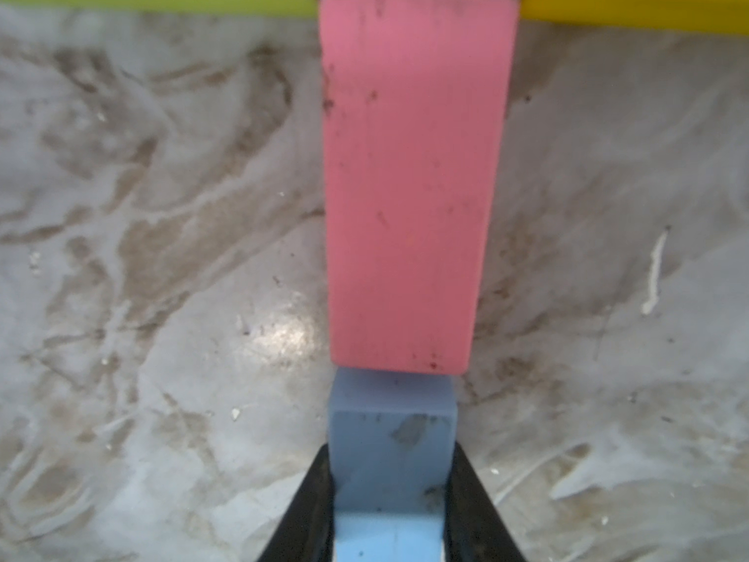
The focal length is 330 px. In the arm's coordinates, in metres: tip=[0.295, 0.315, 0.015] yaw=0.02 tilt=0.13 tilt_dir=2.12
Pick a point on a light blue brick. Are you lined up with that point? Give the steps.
Light blue brick: pixel (393, 439)
Spot straight below the gripper: (393, 461)
Error right in the image ≈ 0.001 m
Error up in the image ≈ 0.022 m
Image right, in the arm's axes = (cos(yaw), sin(yaw)) = (cos(0.02), sin(0.02)) = (1.000, 0.020)
Image up, in the arm's axes = (-sin(yaw), cos(yaw)) = (-0.020, 1.000)
Move = error right × image right + error up × image up = 0.001 × (1.000, 0.020) + 0.022 × (-0.020, 1.000) = (0.001, 0.022) m
Target = tip + move = (0.295, 0.315) + (0.001, 0.022) = (0.296, 0.337) m
Distance to move = √(0.001² + 0.022²) = 0.022 m
Lined up (within 0.02 m)? 0.022 ≥ 0.02, so no
